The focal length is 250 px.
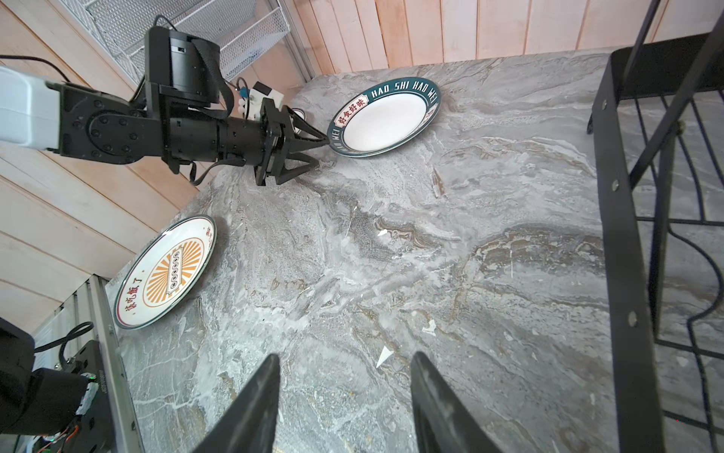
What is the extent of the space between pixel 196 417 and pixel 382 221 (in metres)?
0.290

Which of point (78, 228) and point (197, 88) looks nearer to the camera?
point (197, 88)

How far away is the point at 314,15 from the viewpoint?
0.634m

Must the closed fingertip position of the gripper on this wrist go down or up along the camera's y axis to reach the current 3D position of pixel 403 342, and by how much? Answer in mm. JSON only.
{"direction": "down", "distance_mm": 53}

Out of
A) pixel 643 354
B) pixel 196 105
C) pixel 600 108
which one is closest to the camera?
pixel 643 354

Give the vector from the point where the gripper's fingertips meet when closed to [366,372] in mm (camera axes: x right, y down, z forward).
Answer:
(21, 77, 136)

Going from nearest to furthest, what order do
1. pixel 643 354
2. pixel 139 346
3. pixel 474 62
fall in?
pixel 643 354 < pixel 139 346 < pixel 474 62

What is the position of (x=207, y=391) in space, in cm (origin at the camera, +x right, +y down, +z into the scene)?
(-15.2, 17.7, 28.3)

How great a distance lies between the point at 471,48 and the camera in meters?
0.473

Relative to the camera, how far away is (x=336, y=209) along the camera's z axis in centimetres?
37.2

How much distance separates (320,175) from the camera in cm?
43.8

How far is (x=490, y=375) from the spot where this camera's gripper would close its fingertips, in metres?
0.164

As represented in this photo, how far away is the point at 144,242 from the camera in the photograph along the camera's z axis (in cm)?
61.0

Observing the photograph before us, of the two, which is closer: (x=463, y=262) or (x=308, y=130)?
(x=463, y=262)

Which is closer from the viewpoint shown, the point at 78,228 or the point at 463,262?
the point at 463,262

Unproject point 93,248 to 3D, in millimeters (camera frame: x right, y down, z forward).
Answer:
(-543, 52, 547)

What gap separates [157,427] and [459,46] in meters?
0.712

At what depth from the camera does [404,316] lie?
246mm

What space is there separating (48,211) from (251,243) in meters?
0.434

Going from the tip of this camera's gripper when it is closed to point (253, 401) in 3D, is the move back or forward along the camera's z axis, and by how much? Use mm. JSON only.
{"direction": "back", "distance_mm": 27}

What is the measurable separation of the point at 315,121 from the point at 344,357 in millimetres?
468

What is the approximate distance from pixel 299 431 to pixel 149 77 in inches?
13.79

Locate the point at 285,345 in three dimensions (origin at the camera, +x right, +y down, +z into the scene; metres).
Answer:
(-0.064, 0.126, 0.277)

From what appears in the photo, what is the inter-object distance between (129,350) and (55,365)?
0.159 m

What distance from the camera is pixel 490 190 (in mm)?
289

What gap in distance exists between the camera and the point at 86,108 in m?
0.226

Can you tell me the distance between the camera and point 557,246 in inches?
8.97
